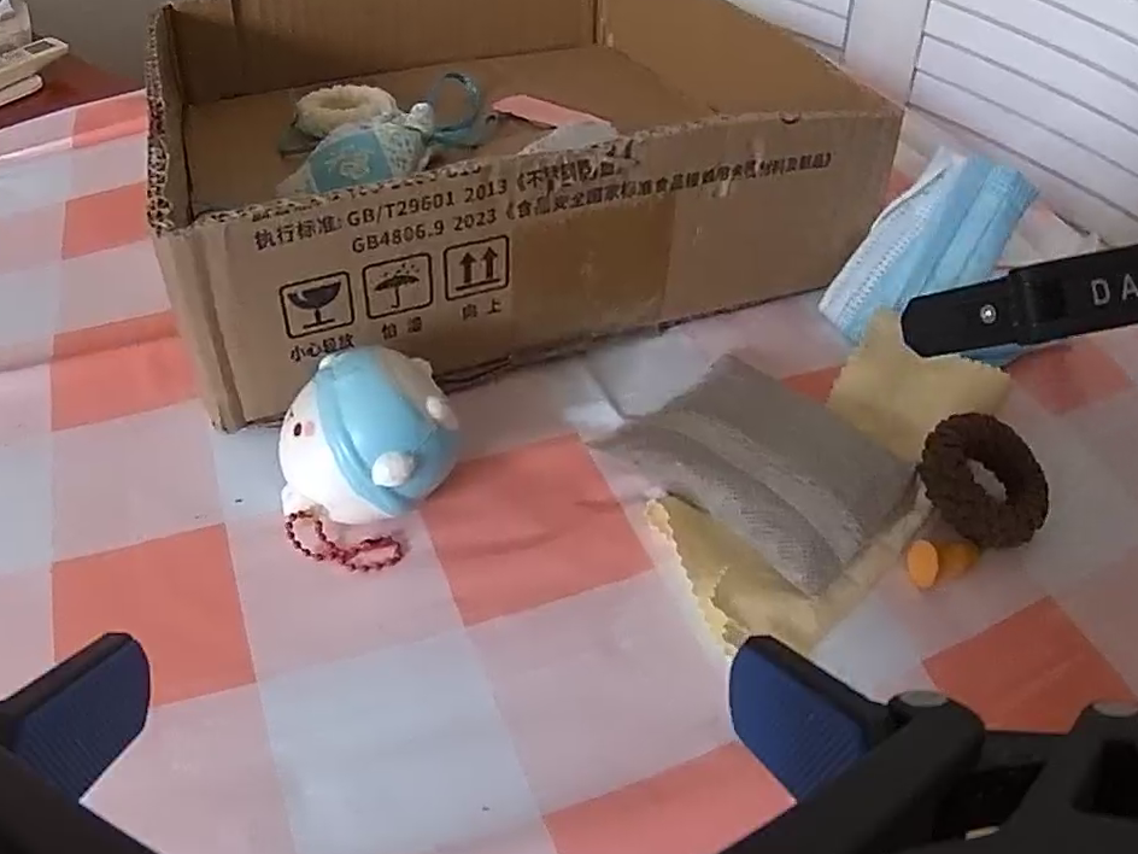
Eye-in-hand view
Input: If the robot grabbed at the view's centre and missed the blue-white plush toy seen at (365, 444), which way should the next attempt move, right or left?
Output: left
Input: If the camera pans left, does the blue-white plush toy leave the frame earlier or later than whatever is at the centre right now?
Output: later
